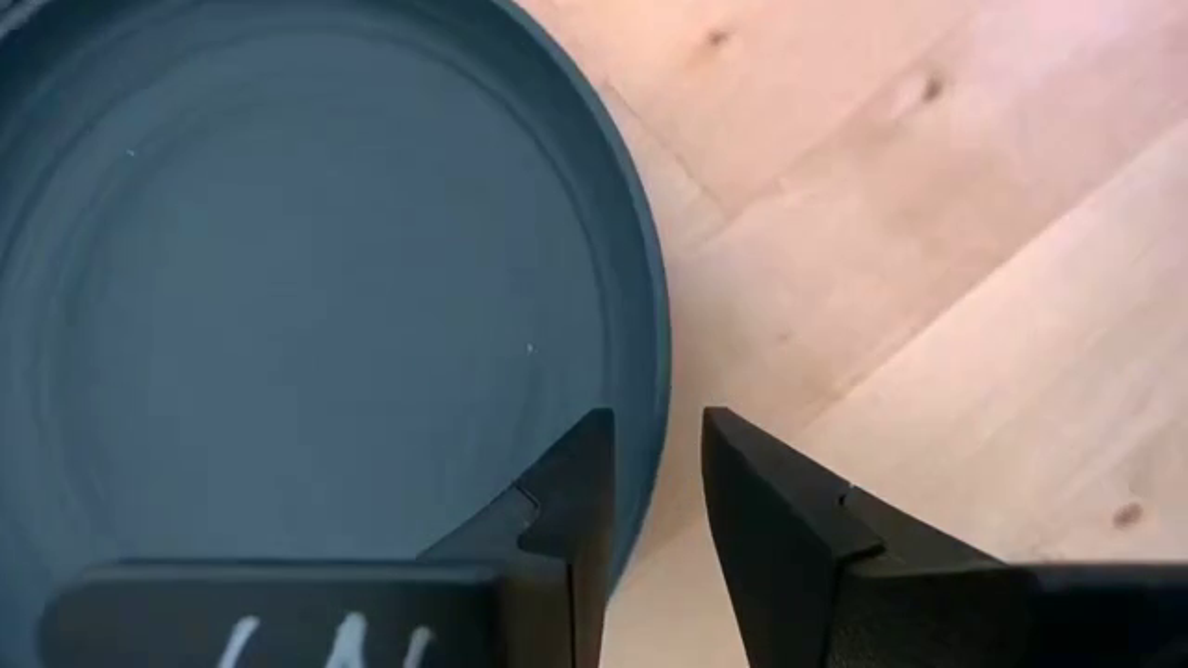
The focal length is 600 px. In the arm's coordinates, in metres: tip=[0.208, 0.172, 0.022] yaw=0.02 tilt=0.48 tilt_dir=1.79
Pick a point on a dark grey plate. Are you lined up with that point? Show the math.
Dark grey plate: pixel (331, 275)
Where the gripper would land: (656, 439)
Offset right in the picture: about -0.082 m
Offset up in the picture: about 0.041 m
Picture right, in the arm's axes = (cos(yaw), sin(yaw)) = (cos(0.02), sin(0.02)) = (1.000, 0.020)
Picture up, in the arm's axes = (-sin(yaw), cos(yaw)) = (-0.020, 1.000)
Move = offset right * picture right + offset up * picture up = -0.082 * (1.000, 0.020) + 0.041 * (-0.020, 1.000) = (-0.083, 0.039) m
Goal = tip + move = (0.208, 0.172) + (-0.083, 0.039) = (0.125, 0.211) m
Distance to move = sqrt((-0.083)^2 + 0.039^2) = 0.092 m
Lined up (within 0.02 m)? 0.092 >= 0.02, so no
